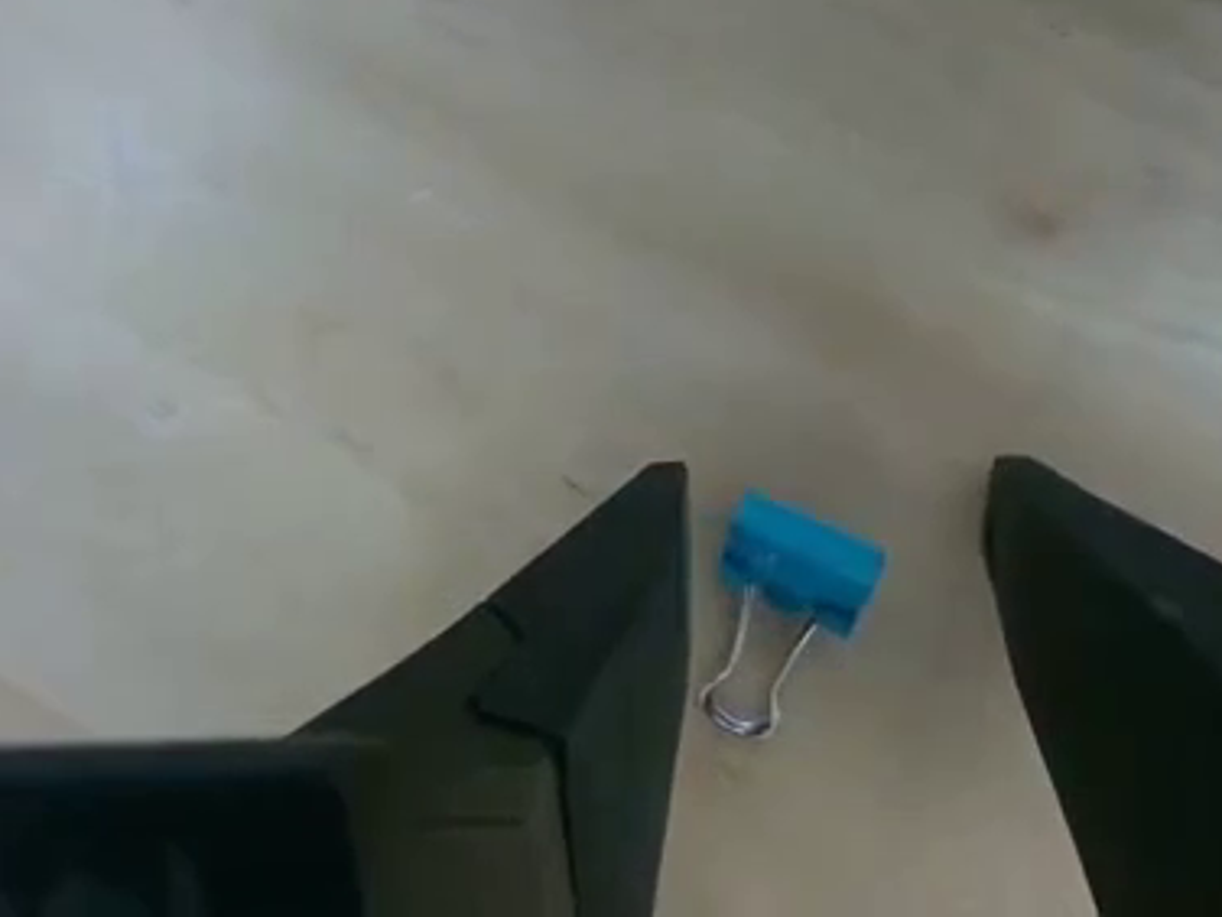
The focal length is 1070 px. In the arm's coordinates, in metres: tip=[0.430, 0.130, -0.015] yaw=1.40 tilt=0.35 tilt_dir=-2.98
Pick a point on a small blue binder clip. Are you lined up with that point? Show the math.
Small blue binder clip: pixel (804, 564)
Where the gripper would land: (869, 512)
Gap right in the picture ≈ -0.006 m
Gap up in the picture ≈ -0.002 m
Picture right, in the arm's axes = (cos(yaw), sin(yaw)) = (cos(1.40), sin(1.40)) = (0.170, 0.985)
Picture up, in the arm's axes = (-sin(yaw), cos(yaw)) = (-0.985, 0.170)
Move = gap right · picture right + gap up · picture up = -0.006 · (0.170, 0.985) + (-0.002) · (-0.985, 0.170) = (0.001, -0.006) m
Goal = tip + move = (0.430, 0.130) + (0.001, -0.006) = (0.431, 0.124) m
Length of the move = √(0.001² + (-0.006)²) = 0.006 m
Lined up (within 0.02 m)? 0.006 < 0.02, so yes
